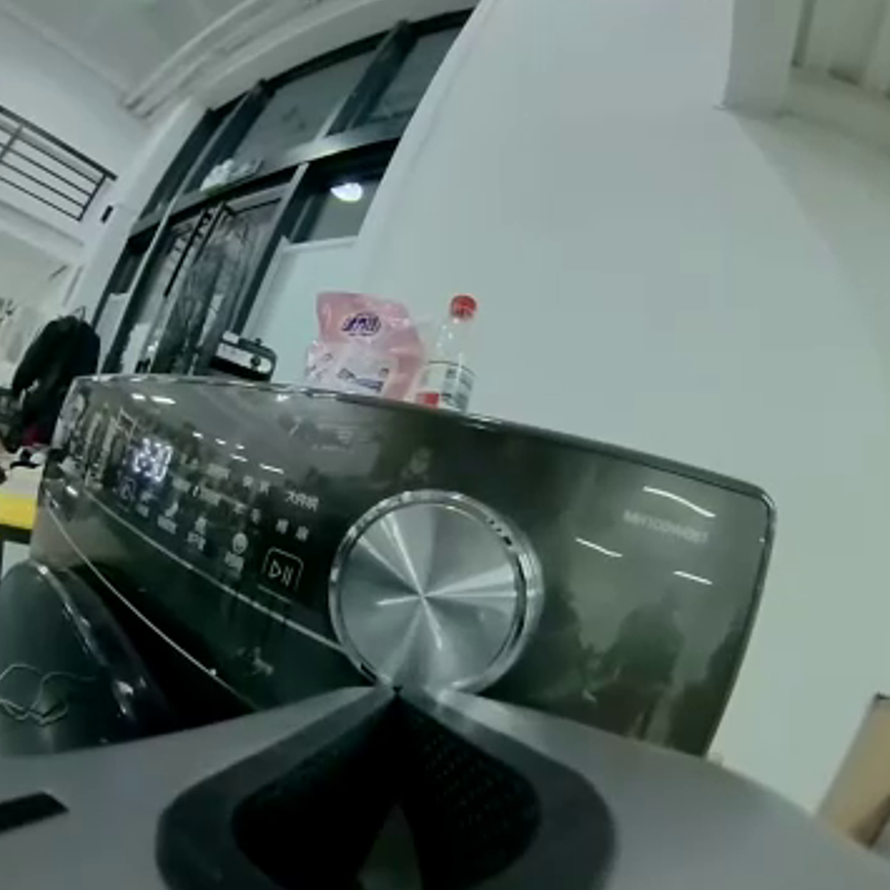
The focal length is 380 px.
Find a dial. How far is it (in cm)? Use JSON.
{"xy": [434, 585], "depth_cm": 10.3}
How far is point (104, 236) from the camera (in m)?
2.504
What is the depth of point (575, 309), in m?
0.848
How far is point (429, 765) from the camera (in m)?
0.088
